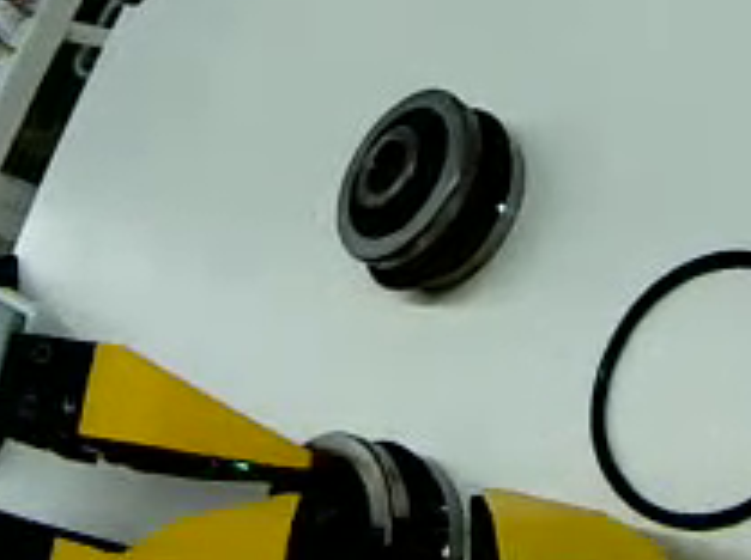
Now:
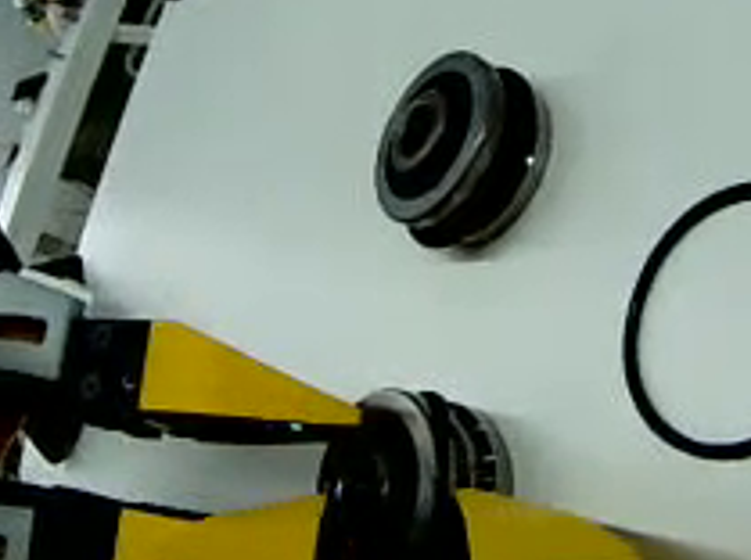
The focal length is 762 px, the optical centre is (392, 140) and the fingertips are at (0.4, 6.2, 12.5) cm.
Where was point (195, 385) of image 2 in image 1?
[138, 414]
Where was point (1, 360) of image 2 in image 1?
out of view
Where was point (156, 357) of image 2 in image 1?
[98, 380]
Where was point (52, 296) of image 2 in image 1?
out of view
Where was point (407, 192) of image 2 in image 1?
[371, 229]
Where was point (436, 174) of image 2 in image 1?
[405, 213]
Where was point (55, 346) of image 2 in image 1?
out of view
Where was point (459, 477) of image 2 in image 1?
[416, 524]
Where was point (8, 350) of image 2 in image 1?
out of view
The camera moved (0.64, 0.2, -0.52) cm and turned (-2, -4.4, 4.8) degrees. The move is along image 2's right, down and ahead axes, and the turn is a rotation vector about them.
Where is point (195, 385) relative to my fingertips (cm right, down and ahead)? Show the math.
Same point in image 1: (138, 414)
Lens distortion: too large to triangulate
Estimated depth ≈ 14.0 cm
Right of the camera ≈ -3.8 cm
Down from the camera ≈ 4.8 cm
From the fingertips = (right, down, depth) − fingertips = (-3.8, 4.8, 14.0) − (0.4, 6.2, 12.5) = (-4.2, -1.4, 1.5) cm
Is that point where the fingertips would close? maybe
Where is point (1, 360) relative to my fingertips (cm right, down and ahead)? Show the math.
Same point in image 1: out of view, so can't triangulate
Estimated depth ≈ 15.3 cm
Right of the camera ≈ -8.9 cm
Down from the camera ≈ 5.1 cm
From the fingertips = (right, down, depth) − fingertips = (-8.9, 5.1, 15.3) − (0.4, 6.2, 12.5) = (-9.3, -1.1, 2.8) cm
Is that point where the fingertips would close? no
